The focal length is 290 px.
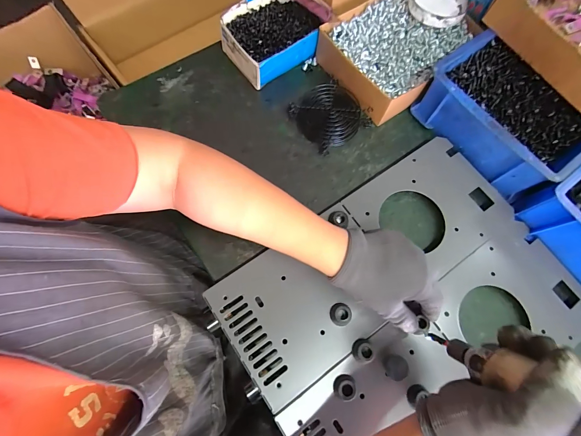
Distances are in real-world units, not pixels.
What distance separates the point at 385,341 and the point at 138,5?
852 mm

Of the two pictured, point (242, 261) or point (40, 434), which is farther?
point (242, 261)

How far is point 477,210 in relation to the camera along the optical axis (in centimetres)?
38.8

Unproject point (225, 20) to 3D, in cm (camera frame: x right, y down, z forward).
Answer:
(-9.7, -29.5, 43.7)

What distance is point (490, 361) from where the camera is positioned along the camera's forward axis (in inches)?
8.38

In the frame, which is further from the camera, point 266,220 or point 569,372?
point 266,220

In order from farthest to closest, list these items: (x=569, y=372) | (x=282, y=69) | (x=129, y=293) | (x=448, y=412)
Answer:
(x=282, y=69) → (x=129, y=293) → (x=448, y=412) → (x=569, y=372)

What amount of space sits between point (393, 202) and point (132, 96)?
410 mm

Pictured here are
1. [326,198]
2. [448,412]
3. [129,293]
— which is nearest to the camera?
[448,412]

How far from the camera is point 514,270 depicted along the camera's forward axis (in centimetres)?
36.6

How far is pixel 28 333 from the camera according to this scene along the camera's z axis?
0.177m

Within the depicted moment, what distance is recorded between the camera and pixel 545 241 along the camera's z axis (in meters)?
0.373

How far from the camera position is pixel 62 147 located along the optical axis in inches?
7.90

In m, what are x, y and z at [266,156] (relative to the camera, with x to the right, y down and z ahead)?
(-0.034, -0.088, 0.419)

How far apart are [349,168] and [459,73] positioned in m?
0.199

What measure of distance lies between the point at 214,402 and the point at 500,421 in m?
0.362

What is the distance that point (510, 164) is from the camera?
1.211 feet

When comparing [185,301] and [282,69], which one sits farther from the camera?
[282,69]

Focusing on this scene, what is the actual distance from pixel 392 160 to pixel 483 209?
0.442 feet

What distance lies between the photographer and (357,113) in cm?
43.2

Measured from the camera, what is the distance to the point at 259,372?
0.318 meters

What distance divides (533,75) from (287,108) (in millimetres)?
348

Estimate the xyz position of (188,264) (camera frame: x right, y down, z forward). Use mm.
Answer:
(-168, 77, 482)
